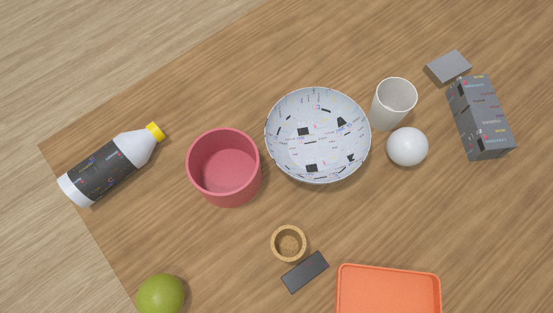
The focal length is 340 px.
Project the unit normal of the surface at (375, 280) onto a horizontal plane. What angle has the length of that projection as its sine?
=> About 0°
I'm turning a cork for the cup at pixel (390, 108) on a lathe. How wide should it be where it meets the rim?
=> About 54 millimeters
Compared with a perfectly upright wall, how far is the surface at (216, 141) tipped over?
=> About 0°
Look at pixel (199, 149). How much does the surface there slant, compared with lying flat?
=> About 90°
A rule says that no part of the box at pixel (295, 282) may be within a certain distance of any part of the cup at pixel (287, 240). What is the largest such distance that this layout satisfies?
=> About 7 millimeters
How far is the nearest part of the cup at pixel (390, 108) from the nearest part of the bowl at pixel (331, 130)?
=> About 20 millimeters
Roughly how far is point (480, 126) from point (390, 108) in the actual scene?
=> About 126 millimeters
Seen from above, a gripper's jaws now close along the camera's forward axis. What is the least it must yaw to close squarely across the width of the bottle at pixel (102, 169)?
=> About 42°
